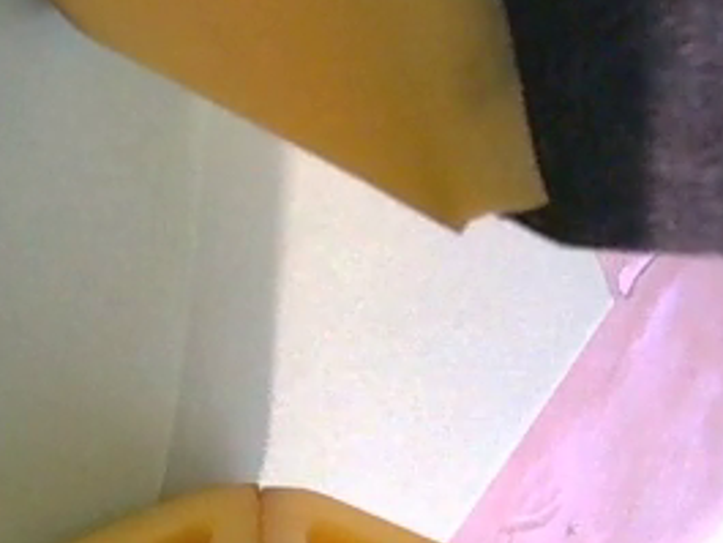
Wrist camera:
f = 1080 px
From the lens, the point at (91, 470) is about 0.09 meters away.
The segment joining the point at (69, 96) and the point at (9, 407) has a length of 0.02 meters.
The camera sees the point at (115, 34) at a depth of 0.07 meters.
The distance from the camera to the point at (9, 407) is 0.08 meters.
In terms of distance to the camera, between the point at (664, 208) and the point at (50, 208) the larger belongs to the point at (50, 208).
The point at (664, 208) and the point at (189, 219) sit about 0.04 meters from each other.
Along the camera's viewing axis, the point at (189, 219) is 0.09 meters out.
